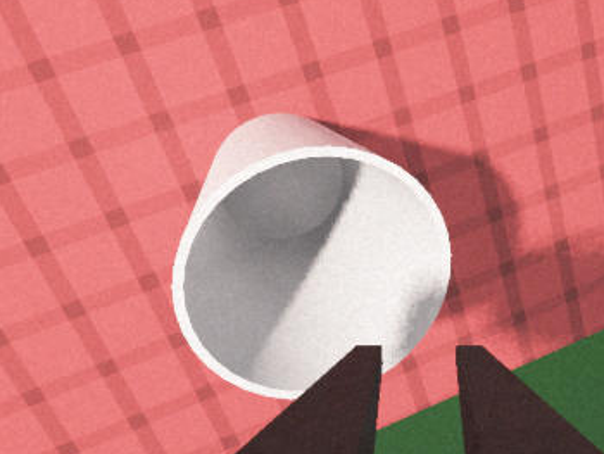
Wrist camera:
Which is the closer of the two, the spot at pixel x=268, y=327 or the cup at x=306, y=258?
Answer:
spot at pixel x=268, y=327
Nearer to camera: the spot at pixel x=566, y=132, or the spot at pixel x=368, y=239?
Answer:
spot at pixel x=368, y=239
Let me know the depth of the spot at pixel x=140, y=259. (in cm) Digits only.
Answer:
30.4
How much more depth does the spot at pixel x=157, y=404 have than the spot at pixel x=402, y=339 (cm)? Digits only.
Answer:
11.0
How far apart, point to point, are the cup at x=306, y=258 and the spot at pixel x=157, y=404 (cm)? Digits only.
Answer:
10.8
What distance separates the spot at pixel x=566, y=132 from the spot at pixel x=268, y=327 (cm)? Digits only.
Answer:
17.9
